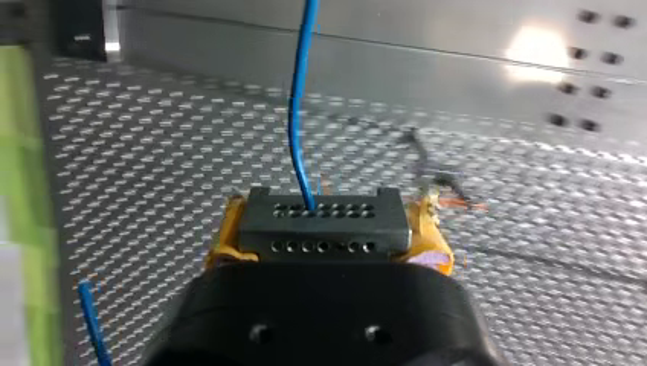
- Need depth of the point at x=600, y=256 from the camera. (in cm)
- Roughly 47.5 cm
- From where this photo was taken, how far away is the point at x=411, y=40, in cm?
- Roughly 40.7 cm
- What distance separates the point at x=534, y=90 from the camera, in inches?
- Roughly 16.4 in
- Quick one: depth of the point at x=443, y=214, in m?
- Roughly 0.467 m
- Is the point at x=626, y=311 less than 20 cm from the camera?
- No
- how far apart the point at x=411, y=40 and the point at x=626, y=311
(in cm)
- Roughly 37.6 cm
